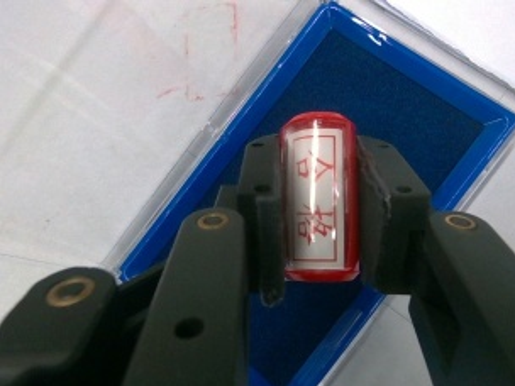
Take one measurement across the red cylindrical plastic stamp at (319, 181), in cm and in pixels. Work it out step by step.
Real size ≈ 4.9 cm
Edge pixels: (317, 112), (323, 281)
Apparent size = √((323 − 317)² + (281 − 112)²) = 169 px
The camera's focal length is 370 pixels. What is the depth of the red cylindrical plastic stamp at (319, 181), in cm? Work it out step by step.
Distance from the camera = focal length × real size ÷ apparent size = 370 × 4.9 ÷ 169 = 10.7 cm
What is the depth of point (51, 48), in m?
0.173
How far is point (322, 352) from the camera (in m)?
0.126
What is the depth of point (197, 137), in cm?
15.7
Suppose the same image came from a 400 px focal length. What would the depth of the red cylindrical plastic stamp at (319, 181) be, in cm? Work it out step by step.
Distance from the camera = focal length × real size ÷ apparent size = 400 × 4.9 ÷ 169 = 11.6 cm
